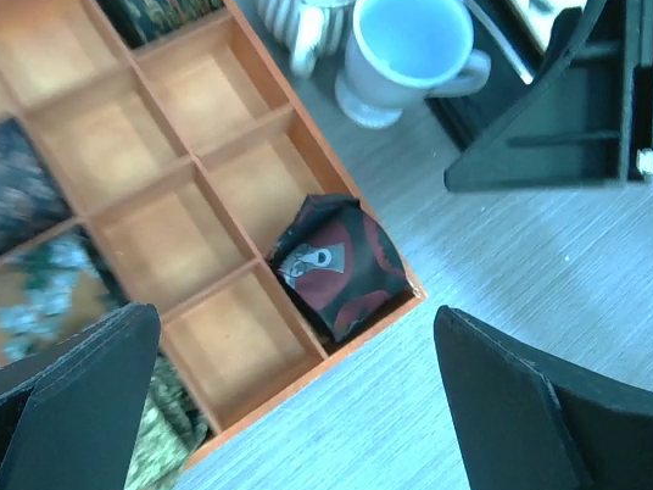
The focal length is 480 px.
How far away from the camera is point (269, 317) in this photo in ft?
1.20

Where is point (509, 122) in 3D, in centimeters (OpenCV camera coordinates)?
(9.0, -6.0, 24.1)

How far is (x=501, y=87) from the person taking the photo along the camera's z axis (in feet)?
1.46

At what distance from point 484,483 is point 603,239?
411 mm

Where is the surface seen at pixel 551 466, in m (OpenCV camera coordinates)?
(0.039, 0.038, 0.082)

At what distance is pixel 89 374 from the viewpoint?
0.322 feet

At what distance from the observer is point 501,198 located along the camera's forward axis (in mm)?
436

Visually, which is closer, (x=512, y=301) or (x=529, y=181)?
(x=529, y=181)

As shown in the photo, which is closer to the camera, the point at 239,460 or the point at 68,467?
the point at 68,467

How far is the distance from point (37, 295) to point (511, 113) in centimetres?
27.2

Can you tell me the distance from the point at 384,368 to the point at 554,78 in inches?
9.51

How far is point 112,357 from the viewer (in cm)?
11.1

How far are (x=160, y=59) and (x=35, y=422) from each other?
327mm

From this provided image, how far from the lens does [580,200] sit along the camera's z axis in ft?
1.49

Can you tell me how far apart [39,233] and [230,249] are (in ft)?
0.43

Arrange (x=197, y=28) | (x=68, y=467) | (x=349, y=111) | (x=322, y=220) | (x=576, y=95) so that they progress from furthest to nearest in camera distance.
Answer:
(x=349, y=111)
(x=197, y=28)
(x=322, y=220)
(x=576, y=95)
(x=68, y=467)

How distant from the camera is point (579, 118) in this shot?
0.769 feet

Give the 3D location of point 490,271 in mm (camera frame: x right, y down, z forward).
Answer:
(142, 23, 420)

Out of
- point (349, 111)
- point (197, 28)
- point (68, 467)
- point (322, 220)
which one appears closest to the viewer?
point (68, 467)

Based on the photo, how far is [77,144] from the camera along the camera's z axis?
0.36 metres

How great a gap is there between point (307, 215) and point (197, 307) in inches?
4.47

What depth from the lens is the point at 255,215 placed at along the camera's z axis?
378mm

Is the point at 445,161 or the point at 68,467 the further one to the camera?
the point at 445,161
